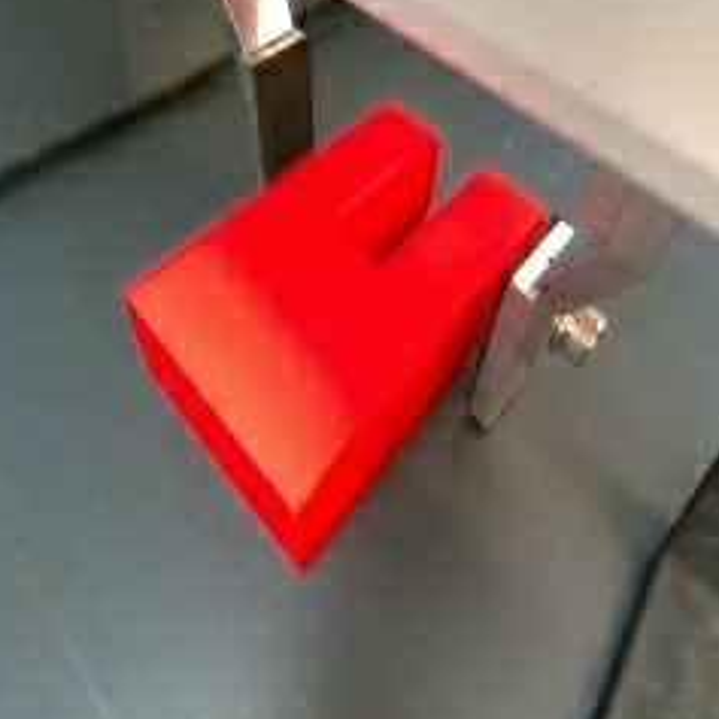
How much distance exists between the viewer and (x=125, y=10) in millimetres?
178

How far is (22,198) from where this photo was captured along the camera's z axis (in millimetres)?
162

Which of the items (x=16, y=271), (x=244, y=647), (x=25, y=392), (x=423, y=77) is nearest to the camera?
(x=244, y=647)

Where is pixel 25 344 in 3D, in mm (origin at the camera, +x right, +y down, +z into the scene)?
(-96, -3, 133)

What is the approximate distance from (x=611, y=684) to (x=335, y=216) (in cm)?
10.6

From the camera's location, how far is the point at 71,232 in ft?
0.512

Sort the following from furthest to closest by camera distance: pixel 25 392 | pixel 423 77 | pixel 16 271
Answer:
pixel 423 77 → pixel 16 271 → pixel 25 392

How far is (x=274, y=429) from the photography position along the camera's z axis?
98 millimetres

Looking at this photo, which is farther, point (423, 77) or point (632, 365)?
point (423, 77)

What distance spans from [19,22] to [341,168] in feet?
0.391

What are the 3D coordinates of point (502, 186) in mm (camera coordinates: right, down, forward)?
(43, -39, 145)

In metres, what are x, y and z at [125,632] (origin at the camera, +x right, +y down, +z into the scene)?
(-0.050, 0.044, 0.099)

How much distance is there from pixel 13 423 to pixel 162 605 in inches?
2.28

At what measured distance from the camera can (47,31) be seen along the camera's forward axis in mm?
163

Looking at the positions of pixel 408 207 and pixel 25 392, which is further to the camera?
pixel 408 207

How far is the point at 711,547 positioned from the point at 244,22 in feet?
0.523

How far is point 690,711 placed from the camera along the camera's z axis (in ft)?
0.311

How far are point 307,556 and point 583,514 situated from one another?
0.070 meters

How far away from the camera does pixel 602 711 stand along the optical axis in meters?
0.097

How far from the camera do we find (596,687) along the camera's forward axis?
4.02 inches

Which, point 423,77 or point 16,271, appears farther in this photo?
point 423,77

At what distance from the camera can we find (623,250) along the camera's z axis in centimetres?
9.1
